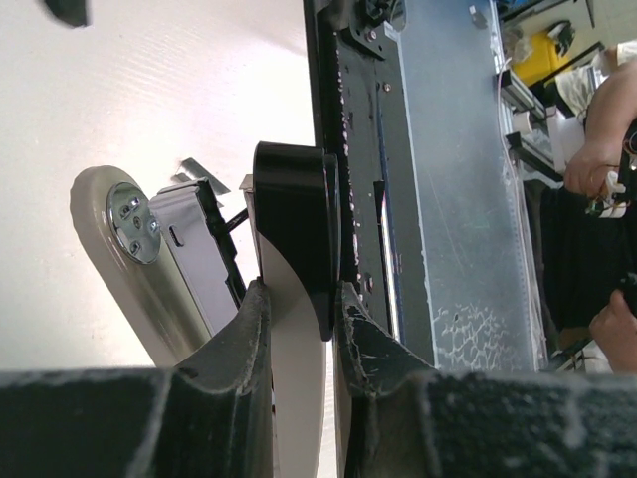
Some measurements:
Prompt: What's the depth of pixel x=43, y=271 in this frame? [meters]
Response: 0.193 m

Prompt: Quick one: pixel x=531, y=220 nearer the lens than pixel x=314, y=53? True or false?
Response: false

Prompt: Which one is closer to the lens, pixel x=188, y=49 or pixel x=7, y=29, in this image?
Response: pixel x=7, y=29

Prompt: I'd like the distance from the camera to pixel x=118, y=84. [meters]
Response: 0.234 m

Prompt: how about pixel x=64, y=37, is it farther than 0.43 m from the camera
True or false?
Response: false

